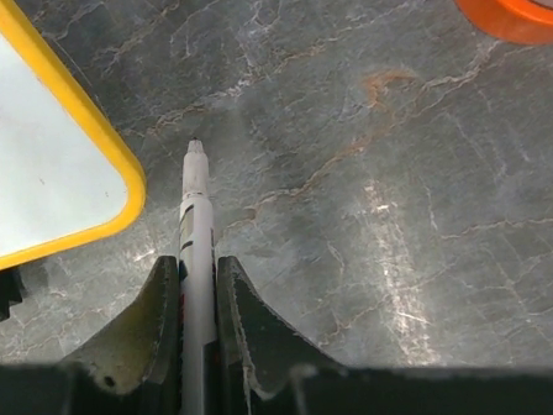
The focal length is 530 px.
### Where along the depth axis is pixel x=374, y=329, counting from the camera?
21.8cm.

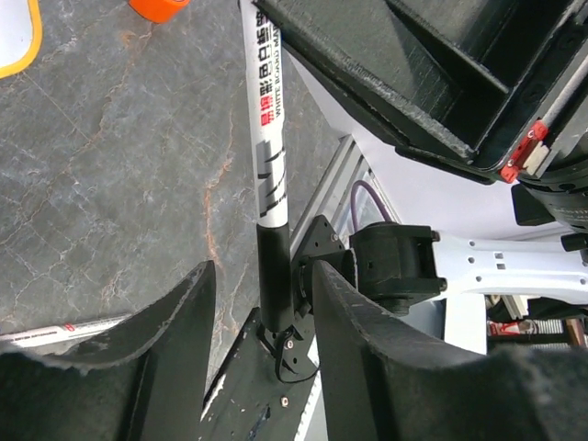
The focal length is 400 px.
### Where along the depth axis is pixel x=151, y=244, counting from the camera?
31.9cm.

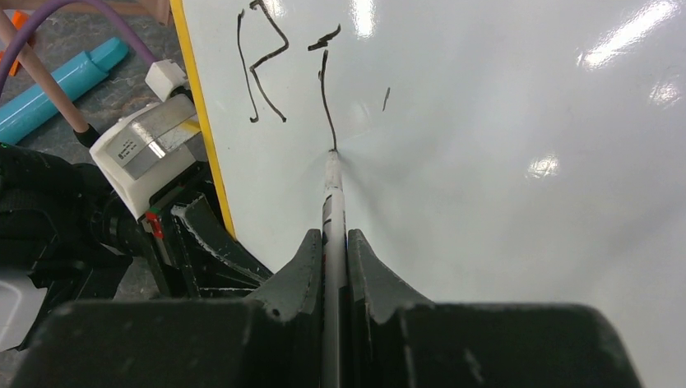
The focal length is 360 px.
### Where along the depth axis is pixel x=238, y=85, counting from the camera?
17.6cm.

